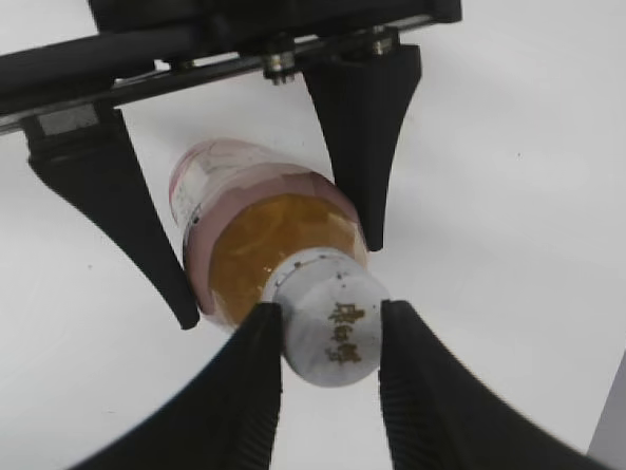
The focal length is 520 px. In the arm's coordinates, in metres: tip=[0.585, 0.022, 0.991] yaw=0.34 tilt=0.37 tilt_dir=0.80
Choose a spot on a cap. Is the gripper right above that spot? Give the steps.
Cap: at (332, 325)
Spot straight below the gripper: (335, 342)
Error right in the picture ≈ -0.001 m
Error up in the picture ≈ 0.005 m
Picture right, in the arm's axes = (cos(yaw), sin(yaw)) = (cos(0.34), sin(0.34)) = (0.943, 0.333)
Picture up, in the arm's axes = (-sin(yaw), cos(yaw)) = (-0.333, 0.943)
Move = error right × picture right + error up × picture up = -0.001 × (0.943, 0.333) + 0.005 × (-0.333, 0.943) = (-0.003, 0.004) m
Goal = tip + move = (0.585, 0.022) + (-0.003, 0.004) = (0.582, 0.026) m
Length of the move = √((-0.003)² + 0.004²) = 0.005 m
Lined up (within 0.02 m)? 0.005 < 0.02, so yes
